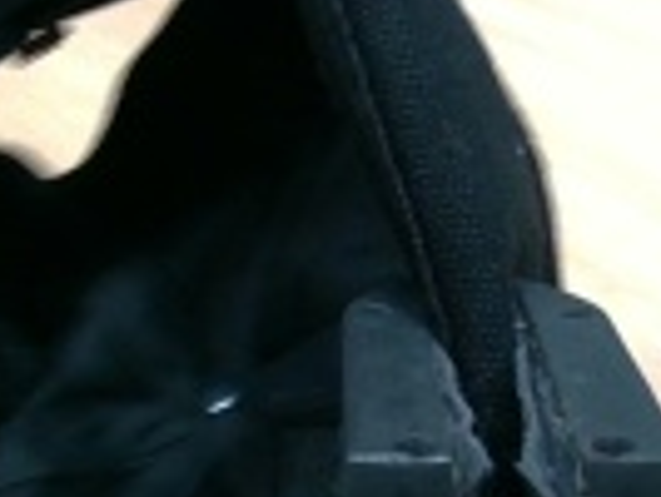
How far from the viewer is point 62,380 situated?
0.237 m

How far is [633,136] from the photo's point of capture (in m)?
0.380

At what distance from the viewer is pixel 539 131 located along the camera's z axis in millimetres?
384

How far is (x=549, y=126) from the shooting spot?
38.7 centimetres

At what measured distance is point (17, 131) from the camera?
396 millimetres

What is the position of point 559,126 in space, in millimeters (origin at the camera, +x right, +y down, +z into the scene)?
(82, -43, 387)

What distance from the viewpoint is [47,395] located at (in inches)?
9.28

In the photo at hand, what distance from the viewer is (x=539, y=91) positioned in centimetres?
40.6

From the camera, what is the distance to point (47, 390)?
9.30 inches

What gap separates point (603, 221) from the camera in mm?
342

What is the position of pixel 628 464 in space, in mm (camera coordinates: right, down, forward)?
(21, 16, 76)
